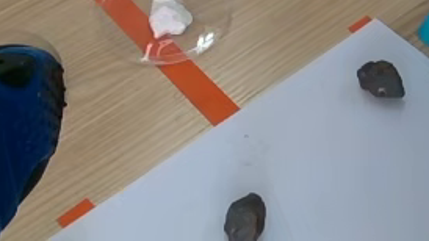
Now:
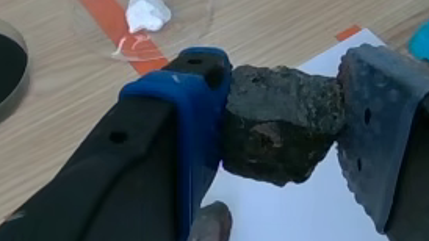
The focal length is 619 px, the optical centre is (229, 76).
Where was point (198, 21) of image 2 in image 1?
[217, 22]
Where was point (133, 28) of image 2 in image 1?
[158, 34]
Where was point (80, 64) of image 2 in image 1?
[111, 71]
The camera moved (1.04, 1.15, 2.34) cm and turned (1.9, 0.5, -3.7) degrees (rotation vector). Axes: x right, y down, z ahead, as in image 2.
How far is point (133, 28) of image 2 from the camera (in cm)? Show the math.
Same point in image 1: (158, 34)
Lens distortion: small
Without the rotation = (158, 34) rotated by (-1.9, -0.5, 3.7) degrees = (155, 50)
Parallax in x = 155 − 133 = 22 px
Pixels from centre = 155 − 229 = -74 px
Depth = (focal length × move right − pixels from centre × move ahead) / parallax = (619 × 1.04 − (-74) × 2.34) / 22 = (643.76 − (-173.16)) / 22 = 816.92 / 22 = 37.1 cm
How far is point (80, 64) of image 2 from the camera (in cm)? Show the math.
Same point in image 1: (111, 71)
Lens distortion: small
Without the rotation = (111, 71) rotated by (-1.9, -0.5, 3.7) degrees = (105, 84)
Parallax in x = 105 − 80 = 25 px
Pixels from centre = 105 − 229 = -124 px
Depth = (focal length × move right − pixels from centre × move ahead) / parallax = (619 × 1.04 − (-124) × 2.34) / 25 = (643.76 − (-290.16)) / 25 = 933.92 / 25 = 37.4 cm
